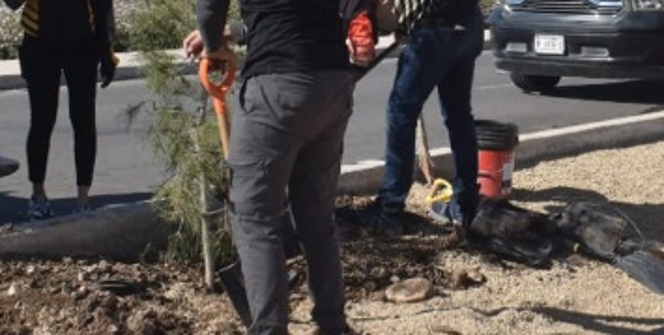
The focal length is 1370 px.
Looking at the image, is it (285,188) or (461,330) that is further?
(461,330)

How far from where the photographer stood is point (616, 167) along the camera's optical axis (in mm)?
8832

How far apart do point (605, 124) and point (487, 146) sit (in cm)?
268

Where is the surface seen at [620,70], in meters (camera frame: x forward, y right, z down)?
(12.35, 2.64, -0.89)

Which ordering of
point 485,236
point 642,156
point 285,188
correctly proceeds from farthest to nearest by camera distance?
point 642,156, point 485,236, point 285,188

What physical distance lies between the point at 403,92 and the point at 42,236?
184 cm

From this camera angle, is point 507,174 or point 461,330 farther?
point 507,174

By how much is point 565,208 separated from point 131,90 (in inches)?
364

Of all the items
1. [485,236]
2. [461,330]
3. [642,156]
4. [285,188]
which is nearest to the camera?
[285,188]

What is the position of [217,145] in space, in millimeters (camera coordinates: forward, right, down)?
(5620, -455, -93)

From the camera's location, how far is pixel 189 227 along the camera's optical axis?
5.89 m

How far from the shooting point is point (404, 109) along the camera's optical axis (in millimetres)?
6761

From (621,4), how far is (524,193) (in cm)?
488

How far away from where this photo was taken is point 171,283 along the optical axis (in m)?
5.82

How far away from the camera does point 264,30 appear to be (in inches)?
183

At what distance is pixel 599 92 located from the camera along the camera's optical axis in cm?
1419

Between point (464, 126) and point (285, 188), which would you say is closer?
point (285, 188)

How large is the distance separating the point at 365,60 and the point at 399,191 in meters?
0.97

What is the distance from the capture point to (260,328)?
15.5 feet

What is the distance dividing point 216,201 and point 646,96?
8797 mm

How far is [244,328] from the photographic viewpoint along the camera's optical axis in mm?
5327

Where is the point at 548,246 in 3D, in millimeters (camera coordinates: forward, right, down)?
(6647, 1057, 387)

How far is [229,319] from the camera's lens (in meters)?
5.46
